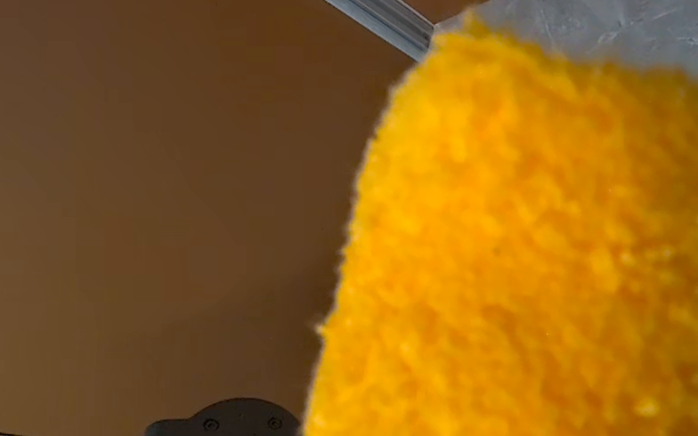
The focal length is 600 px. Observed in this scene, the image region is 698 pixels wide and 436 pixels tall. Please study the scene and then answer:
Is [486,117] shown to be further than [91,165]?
No

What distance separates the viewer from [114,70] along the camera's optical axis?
2.561 feet

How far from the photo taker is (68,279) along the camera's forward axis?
2.498ft

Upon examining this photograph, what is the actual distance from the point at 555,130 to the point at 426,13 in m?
0.872

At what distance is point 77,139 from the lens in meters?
0.767

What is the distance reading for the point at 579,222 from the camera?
54mm

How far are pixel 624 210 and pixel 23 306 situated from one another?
79.1 centimetres

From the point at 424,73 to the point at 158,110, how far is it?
0.772 metres

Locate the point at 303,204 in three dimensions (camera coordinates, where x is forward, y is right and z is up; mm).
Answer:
(853, -52, 14)

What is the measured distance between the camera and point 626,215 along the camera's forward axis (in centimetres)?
5.2

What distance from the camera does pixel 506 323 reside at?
2.26 inches

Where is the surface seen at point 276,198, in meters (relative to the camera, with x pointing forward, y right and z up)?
(0.842, -0.086, 0.020)

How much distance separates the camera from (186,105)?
80.6 centimetres

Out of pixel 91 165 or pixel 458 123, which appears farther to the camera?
pixel 91 165

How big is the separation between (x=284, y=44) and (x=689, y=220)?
83.4 centimetres

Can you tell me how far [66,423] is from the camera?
759 millimetres

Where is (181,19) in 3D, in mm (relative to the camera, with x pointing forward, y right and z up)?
(806, -186, 216)

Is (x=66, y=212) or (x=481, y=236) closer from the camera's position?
(x=481, y=236)

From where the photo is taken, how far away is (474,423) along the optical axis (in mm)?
59

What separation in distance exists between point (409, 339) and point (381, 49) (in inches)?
34.39

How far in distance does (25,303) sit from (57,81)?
23.0cm
